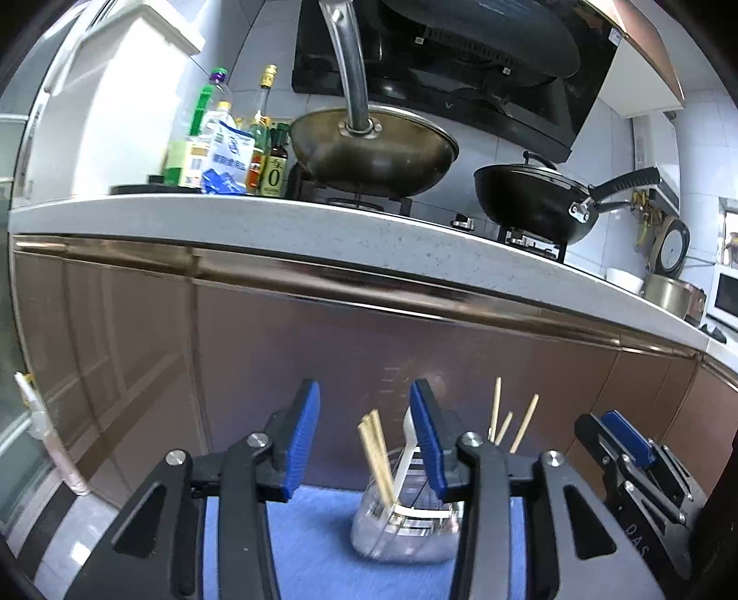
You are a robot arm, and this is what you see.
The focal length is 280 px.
Q: quick q: the spot at pixel [567, 240] farther from cam than the blue mat at [313, 544]? (Y/N)
A: Y
Q: What's the as-the-crow-flies distance from the spot at pixel [567, 240] to the blue mat at [313, 544]? Answer in a sentence.
A: I'd say 68.2 cm.
Q: Range to the spot at pixel [459, 451]? Tell me briefly.
A: About 7.8 cm from the camera.
Q: Figure out whether the spot at pixel [592, 358] or the spot at pixel [499, 156] is nearer the camera. Tell me briefly.
A: Looks like the spot at pixel [592, 358].
Q: Not the pixel distance, the real one: how far is the spot at pixel [130, 241] from the spot at pixel [382, 503]? Tell me briefly.
A: Just about 36.7 cm.
Q: Give me the depth of the spot at pixel [193, 405]. Tell me briefly.
A: Somewhere near 28.0 cm.
Q: So how far away from us is the spot at pixel [130, 241] in this picture? Tell me briefly.
A: Approximately 21.8 cm.
